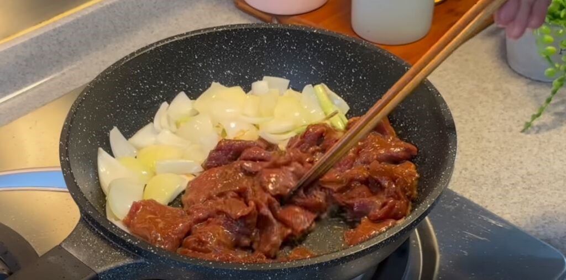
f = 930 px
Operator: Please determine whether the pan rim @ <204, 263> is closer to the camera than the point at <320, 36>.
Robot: yes
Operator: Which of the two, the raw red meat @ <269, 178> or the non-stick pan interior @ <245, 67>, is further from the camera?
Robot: The non-stick pan interior is further away.
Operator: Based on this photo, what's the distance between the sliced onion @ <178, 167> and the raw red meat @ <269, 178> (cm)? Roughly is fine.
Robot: Looks like 8cm.
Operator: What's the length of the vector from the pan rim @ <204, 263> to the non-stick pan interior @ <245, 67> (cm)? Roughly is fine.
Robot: Just about 26cm.
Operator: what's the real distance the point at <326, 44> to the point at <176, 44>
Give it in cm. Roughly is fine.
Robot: Around 12cm.
